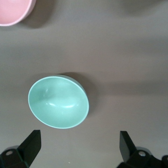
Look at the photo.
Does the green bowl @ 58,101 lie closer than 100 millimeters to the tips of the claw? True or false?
False.
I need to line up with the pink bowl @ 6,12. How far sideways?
0.149 meters to the left.
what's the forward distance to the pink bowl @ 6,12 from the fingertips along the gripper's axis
0.116 meters.
